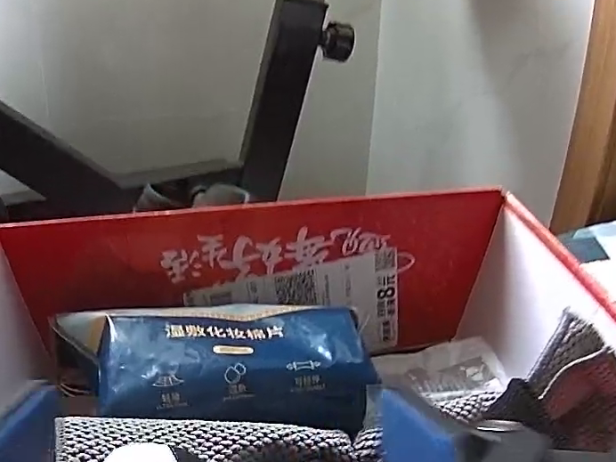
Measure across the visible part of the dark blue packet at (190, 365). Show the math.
Actual size ~ 15.2 cm
Endpoints: (75, 362), (373, 371)
Size in pixels = sqrt((373 - 75)**2 + (371 - 362)**2) = 298 px
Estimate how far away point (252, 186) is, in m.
0.913
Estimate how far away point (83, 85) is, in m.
1.077
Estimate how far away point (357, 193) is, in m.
1.312
